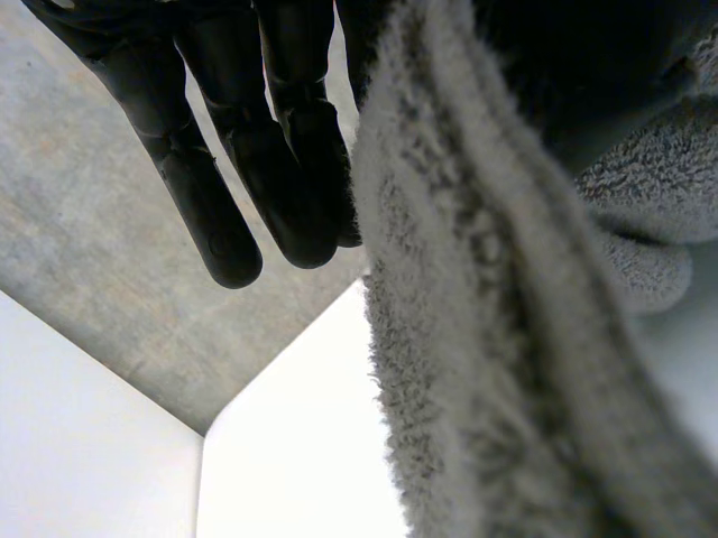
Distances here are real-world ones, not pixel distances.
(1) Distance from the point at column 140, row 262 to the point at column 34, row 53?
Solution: 272 millimeters
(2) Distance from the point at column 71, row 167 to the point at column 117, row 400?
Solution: 305 millimeters
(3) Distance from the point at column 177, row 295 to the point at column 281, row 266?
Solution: 150 millimeters
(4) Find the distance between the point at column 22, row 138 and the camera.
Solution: 530 millimeters
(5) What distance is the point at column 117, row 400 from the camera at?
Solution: 571 millimeters
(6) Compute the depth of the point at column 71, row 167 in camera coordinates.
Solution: 550 millimeters
